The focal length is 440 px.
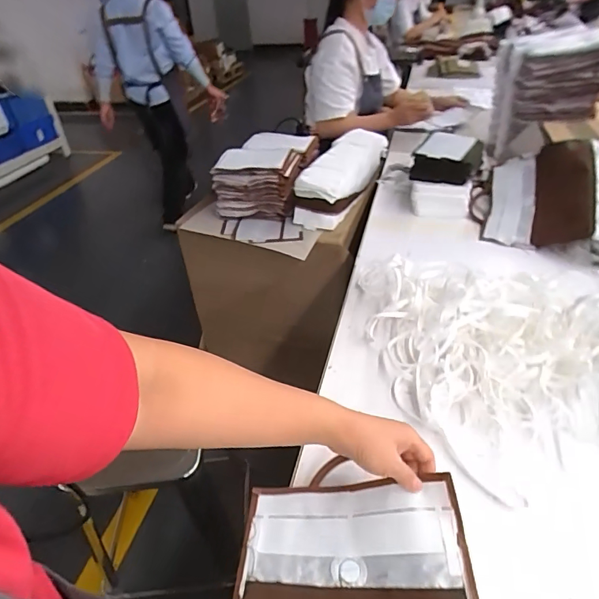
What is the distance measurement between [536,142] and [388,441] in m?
0.903

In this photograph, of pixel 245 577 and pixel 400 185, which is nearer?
pixel 245 577

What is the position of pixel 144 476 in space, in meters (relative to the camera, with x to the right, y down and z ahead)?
(-0.303, 0.346, 0.860)

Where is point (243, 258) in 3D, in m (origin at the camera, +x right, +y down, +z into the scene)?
(-0.150, -0.110, 1.177)

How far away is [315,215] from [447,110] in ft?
3.007

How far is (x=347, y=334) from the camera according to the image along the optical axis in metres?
0.764

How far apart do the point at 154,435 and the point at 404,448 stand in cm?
24.2

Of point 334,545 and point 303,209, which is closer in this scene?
point 334,545

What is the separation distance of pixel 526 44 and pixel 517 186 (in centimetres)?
39.0

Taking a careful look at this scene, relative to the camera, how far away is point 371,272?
2.731 feet

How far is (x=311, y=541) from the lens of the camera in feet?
1.557

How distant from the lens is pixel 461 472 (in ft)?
1.821

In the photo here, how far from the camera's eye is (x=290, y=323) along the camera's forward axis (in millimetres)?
1237

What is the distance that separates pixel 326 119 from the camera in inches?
68.20

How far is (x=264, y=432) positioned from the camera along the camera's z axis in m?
0.388

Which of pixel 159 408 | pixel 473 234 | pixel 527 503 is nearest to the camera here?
pixel 159 408

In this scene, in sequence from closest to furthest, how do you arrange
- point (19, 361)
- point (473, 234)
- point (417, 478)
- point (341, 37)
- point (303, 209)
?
point (19, 361) < point (417, 478) < point (473, 234) < point (303, 209) < point (341, 37)

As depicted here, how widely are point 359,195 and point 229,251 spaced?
0.388 meters

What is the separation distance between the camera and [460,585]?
40.0cm

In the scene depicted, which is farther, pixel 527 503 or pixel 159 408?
pixel 527 503

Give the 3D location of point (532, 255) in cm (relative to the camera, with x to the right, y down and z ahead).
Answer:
(49.3, -9.3, 93.6)

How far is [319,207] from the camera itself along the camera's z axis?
1.120 metres

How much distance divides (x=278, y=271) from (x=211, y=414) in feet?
2.643
